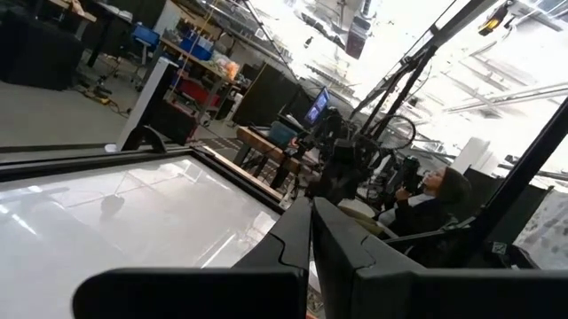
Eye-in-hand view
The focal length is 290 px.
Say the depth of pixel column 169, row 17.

Depth: 469.4 centimeters.

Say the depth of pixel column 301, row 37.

Depth: 473.2 centimeters.

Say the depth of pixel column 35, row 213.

Depth: 33.7 centimeters.

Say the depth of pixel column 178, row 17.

Depth: 470.6 centimeters.

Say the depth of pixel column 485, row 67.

Depth: 347.6 centimeters.

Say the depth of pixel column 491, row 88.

Depth: 373.3 centimeters.

